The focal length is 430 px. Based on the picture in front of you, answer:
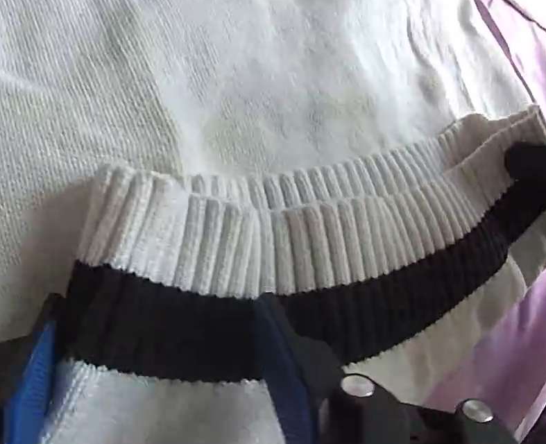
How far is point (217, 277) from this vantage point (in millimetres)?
115

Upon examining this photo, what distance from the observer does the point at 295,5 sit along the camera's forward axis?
0.530ft

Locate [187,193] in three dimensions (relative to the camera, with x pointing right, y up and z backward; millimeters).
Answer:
(-24, 8, -117)

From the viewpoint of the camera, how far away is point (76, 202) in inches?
4.21

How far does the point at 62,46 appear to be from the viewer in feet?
0.367

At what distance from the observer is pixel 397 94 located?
0.181 meters

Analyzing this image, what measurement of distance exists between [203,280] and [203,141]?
0.142 ft

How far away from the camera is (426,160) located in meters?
0.170

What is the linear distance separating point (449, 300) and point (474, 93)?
127 millimetres

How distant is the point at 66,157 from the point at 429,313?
5.15 inches

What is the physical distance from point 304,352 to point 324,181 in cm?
7.0

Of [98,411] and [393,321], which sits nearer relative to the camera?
[98,411]

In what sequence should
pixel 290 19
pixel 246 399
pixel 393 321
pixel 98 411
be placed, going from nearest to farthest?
pixel 98 411 → pixel 246 399 → pixel 393 321 → pixel 290 19

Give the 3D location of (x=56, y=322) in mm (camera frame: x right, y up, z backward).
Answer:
(-52, -26, -93)

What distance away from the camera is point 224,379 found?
11.0 centimetres

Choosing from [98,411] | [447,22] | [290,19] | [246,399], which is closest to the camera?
[98,411]

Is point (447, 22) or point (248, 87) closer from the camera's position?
point (248, 87)

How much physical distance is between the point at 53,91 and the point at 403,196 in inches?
4.86

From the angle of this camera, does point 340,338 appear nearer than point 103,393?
No

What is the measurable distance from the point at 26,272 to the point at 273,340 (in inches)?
2.62

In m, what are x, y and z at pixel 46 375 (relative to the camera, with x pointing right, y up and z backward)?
(-0.050, -0.037, -0.083)

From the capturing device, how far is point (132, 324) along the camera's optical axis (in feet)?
0.325

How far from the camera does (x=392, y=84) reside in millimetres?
181
